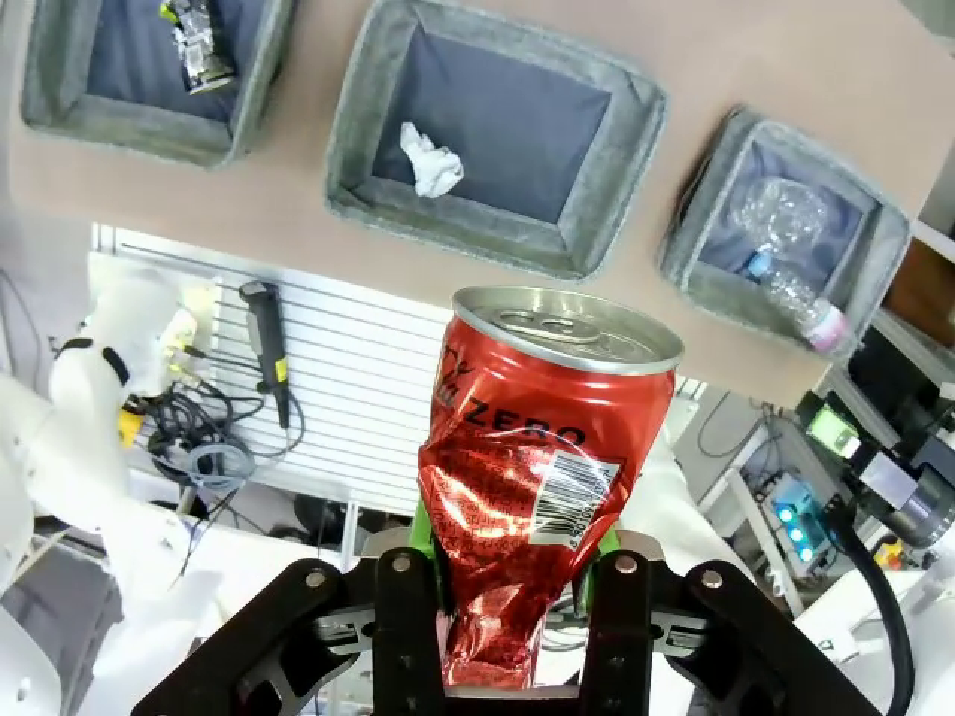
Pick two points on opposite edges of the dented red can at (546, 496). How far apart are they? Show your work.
Physical size ≈ 4.6 cm
Opposite edges: (418, 467), (620, 513)
Size in the image = √((620 − 418)² + (513 − 467)²) = 207 px
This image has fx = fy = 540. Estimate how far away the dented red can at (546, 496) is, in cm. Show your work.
Depth = focal length × physical size ÷ size in the image = 540 × 4.6 ÷ 207 = 12.0 cm
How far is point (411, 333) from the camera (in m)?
0.796
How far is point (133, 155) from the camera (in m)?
0.431
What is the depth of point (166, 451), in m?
0.832
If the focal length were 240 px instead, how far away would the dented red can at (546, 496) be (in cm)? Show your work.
Depth = focal length × physical size ÷ size in the image = 240 × 4.6 ÷ 207 = 5.3 cm
